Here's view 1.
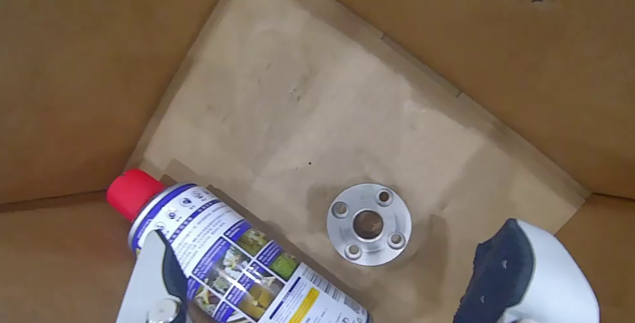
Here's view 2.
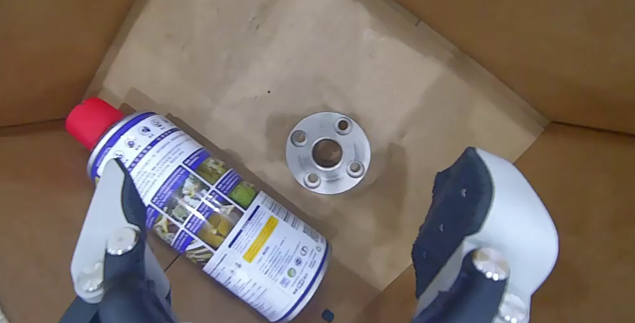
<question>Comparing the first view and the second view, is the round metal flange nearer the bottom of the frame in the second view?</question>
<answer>No</answer>
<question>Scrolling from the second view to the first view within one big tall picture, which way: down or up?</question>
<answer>Up</answer>
